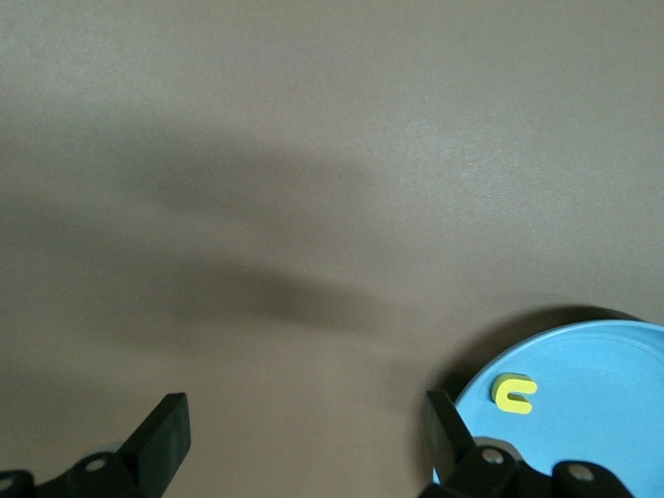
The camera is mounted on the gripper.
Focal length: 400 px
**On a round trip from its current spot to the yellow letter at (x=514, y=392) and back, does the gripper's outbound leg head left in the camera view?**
no

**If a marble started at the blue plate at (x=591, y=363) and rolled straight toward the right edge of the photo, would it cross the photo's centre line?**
no

